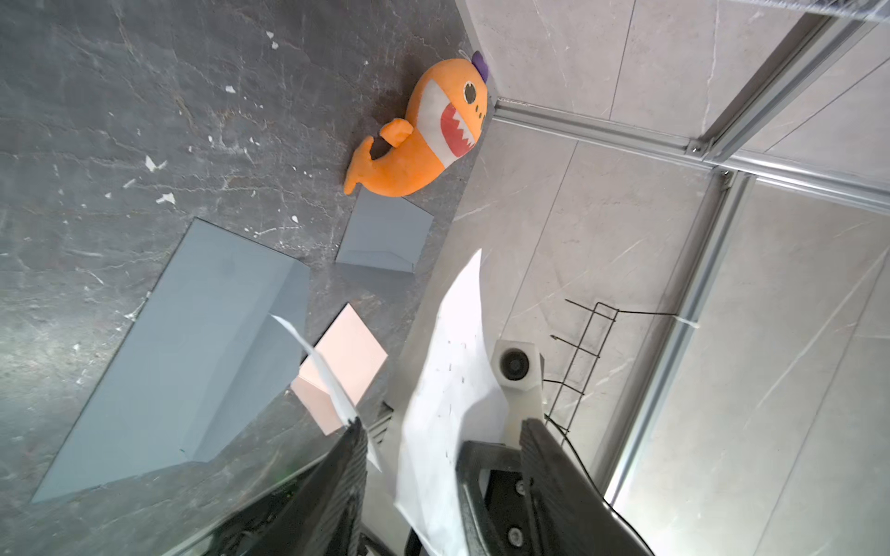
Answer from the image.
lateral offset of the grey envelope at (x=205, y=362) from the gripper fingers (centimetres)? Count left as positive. +22.8
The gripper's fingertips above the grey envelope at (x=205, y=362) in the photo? No
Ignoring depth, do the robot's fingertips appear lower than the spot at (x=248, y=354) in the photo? Yes
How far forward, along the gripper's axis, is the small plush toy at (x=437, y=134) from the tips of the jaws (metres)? 0.354
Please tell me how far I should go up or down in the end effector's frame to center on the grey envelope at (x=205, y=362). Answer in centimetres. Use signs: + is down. +12.3
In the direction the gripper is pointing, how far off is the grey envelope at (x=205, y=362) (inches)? 6.4
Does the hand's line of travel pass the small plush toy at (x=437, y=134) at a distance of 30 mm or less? No
